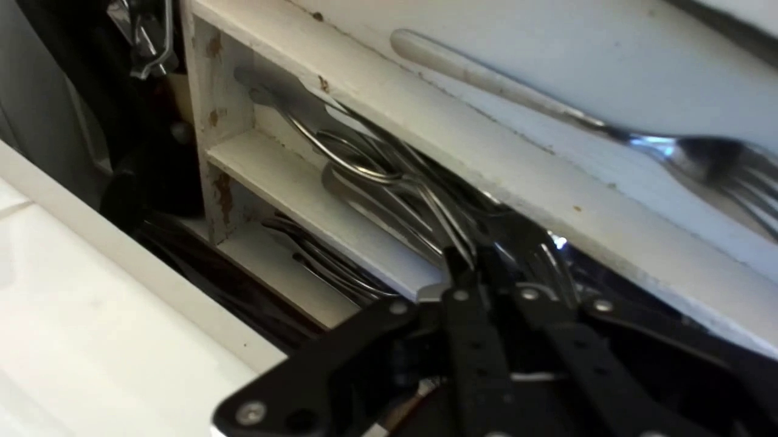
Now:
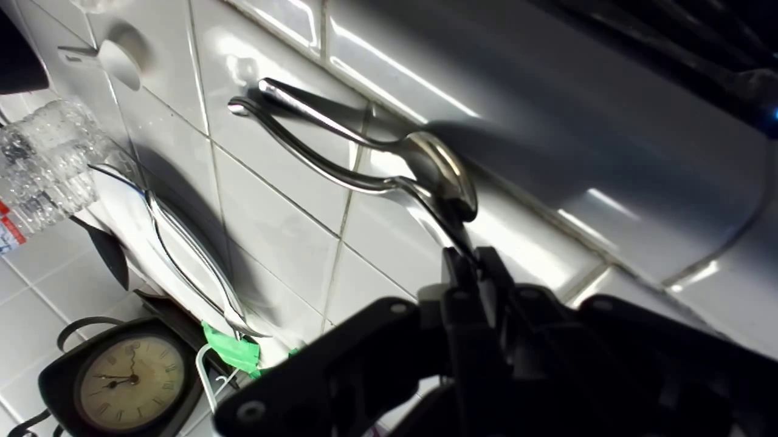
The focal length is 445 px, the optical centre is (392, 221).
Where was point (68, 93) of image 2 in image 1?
out of view
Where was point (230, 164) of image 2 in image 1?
out of view
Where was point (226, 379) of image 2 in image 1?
out of view
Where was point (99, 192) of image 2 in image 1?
out of view
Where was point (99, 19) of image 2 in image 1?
out of view
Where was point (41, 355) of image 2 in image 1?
out of view
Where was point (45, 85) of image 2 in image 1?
out of view
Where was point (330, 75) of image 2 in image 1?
out of view
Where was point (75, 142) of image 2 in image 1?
out of view
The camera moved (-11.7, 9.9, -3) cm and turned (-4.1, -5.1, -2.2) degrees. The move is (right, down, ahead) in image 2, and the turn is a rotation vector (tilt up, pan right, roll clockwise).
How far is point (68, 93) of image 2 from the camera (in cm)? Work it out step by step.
Same point in image 1: out of view, so can't triangulate
Depth ≈ 40.9 cm
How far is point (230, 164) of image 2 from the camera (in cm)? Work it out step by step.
Same point in image 1: out of view, so can't triangulate
Depth ≈ 29.6 cm
